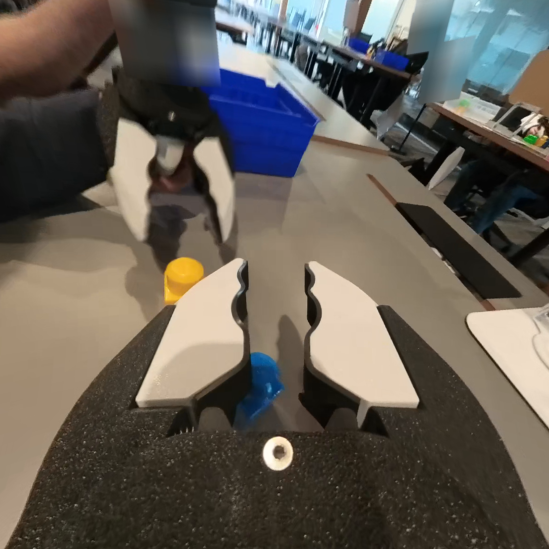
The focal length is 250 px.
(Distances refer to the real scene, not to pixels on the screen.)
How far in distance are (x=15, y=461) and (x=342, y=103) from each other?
462.5cm

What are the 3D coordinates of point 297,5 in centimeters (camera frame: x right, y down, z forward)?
(46.3, -525.9, 504.5)

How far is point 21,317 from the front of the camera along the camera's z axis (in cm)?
19.1

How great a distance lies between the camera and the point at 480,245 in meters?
0.48

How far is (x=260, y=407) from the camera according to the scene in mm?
152

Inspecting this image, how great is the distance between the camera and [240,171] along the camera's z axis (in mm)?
438

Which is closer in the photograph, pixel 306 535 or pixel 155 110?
pixel 306 535

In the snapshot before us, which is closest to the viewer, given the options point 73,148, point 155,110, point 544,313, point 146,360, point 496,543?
point 496,543

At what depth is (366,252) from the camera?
1.206ft

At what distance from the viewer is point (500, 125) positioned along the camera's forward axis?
1524mm

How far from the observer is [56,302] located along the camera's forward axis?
206mm

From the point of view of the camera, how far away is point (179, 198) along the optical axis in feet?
1.13

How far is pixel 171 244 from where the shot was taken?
0.928 feet

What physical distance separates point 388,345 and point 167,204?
1.078 ft

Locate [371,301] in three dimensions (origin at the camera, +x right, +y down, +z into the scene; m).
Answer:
(0.037, 0.010, 0.094)

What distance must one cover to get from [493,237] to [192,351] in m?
3.00

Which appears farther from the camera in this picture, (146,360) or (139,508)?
(146,360)

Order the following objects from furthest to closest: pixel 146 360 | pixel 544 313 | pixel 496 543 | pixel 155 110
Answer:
1. pixel 544 313
2. pixel 155 110
3. pixel 146 360
4. pixel 496 543

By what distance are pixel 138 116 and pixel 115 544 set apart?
252mm

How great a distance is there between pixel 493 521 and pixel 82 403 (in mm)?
87

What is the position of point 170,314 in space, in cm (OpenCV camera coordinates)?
(-3.7, 1.4, 8.8)

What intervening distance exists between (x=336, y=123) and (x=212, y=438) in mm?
949
